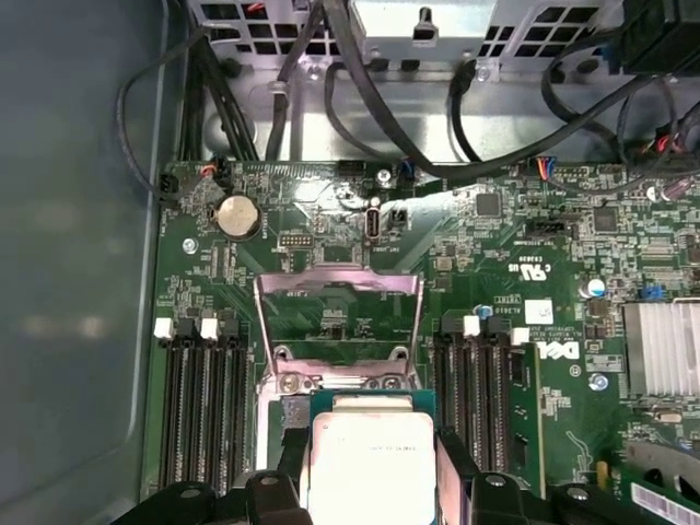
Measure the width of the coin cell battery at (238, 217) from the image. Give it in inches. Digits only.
0.9
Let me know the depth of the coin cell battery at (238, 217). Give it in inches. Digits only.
8.2
